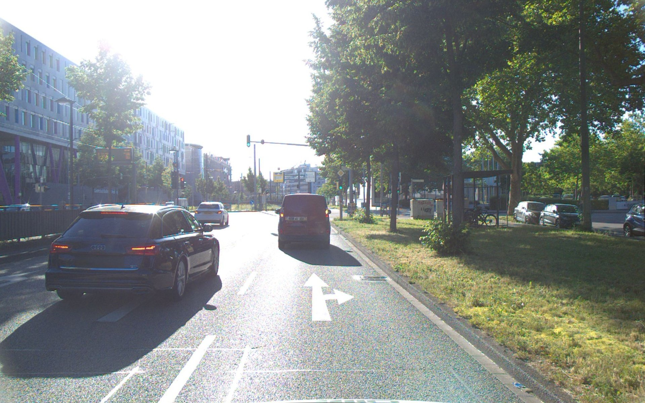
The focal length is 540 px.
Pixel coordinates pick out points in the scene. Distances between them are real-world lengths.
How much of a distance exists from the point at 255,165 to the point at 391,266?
217 ft

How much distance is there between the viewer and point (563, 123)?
30.1m

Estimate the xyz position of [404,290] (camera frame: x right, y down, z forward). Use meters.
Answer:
(1.44, 1.66, 10.17)

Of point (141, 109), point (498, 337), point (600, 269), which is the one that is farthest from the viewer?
point (141, 109)

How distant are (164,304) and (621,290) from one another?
6.86m

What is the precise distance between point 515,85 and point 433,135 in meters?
3.87

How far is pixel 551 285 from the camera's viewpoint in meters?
9.33

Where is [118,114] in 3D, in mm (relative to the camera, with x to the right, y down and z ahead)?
(-8674, -3301, 22418)

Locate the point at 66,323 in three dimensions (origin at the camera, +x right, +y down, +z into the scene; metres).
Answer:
(-3.43, 1.57, 7.11)

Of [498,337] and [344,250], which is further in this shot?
[344,250]

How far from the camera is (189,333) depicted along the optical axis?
21.8 ft

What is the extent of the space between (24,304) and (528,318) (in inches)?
287

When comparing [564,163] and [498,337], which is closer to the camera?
[498,337]

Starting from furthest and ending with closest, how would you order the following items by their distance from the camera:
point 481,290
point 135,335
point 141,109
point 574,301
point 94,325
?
point 141,109 > point 481,290 > point 574,301 > point 94,325 > point 135,335

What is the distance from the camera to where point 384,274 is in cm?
1277

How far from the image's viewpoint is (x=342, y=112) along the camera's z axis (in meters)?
26.2

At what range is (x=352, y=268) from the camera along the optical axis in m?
13.7

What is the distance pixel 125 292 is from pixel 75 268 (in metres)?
0.69

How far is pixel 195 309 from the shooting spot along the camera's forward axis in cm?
814

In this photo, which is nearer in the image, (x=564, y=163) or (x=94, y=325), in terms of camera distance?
(x=94, y=325)

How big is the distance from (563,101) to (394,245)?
18123mm

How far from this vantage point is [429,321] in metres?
7.54

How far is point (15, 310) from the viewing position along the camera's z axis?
26.1ft
